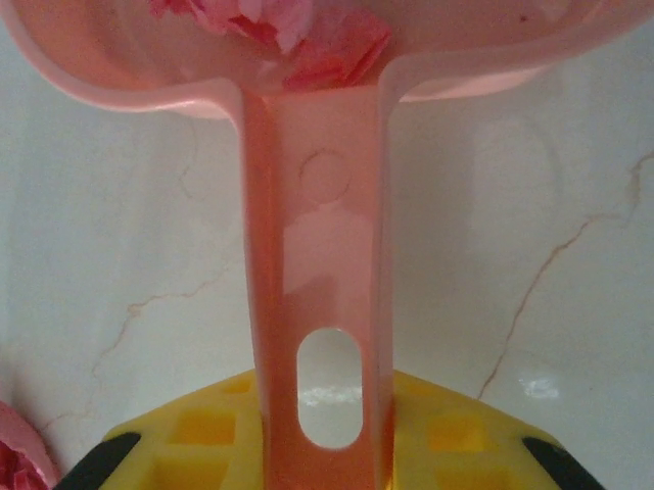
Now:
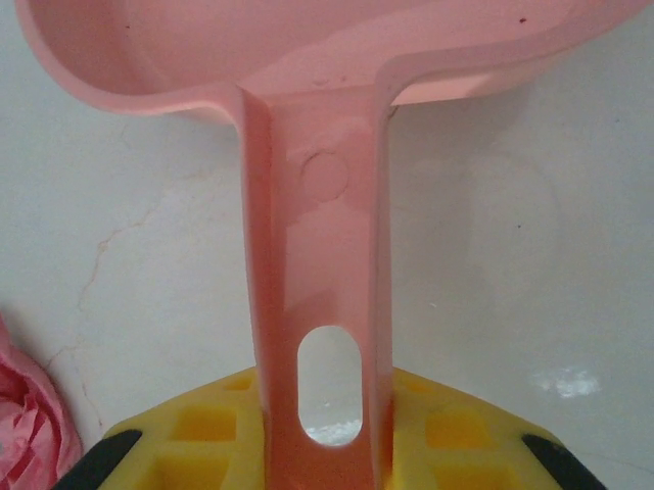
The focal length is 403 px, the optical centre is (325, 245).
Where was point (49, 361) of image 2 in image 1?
[47, 424]
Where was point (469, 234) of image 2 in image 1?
[625, 411]
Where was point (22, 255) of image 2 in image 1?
[24, 295]
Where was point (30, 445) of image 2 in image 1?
out of view
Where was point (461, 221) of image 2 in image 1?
[619, 394]
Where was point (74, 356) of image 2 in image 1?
[79, 425]
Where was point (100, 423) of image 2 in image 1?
out of view
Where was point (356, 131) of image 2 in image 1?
moved
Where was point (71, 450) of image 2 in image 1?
out of view
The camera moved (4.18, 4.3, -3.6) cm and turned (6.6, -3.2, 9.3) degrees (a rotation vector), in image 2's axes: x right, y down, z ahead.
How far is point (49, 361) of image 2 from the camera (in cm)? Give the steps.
In image 1: (47, 424)
Lens distortion: small
Corrected for the turn = (47, 424) rotated by (-6.6, 3.2, -9.3) degrees = (99, 518)
Parallax in y = 518 - 361 = 157 px
Pixels from centre = 518 - 245 = 273 px
Depth = (focal length * move down - pixels from centre * move ahead) / parallax = (403 * 4.3 - 273 * (-3.6)) / 157 = (1732.9 - (-982.8)) / 157 = 2715.7 / 157 = 17.3 cm
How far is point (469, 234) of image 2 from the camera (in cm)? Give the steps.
In image 1: (625, 411)
Lens distortion: small
Corrected for the turn = (625, 411) rotated by (-6.6, 3.2, -9.3) degrees = (708, 419)
Parallax in x = 708 - 469 = 239 px
Pixels from centre = 708 - 325 = 383 px
Depth = (focal length * move right - pixels from centre * move ahead) / parallax = (403 * 4.18 - 383 * (-3.6)) / 239 = (1684.54 - (-1378.8)) / 239 = 3063.34 / 239 = 12.8 cm
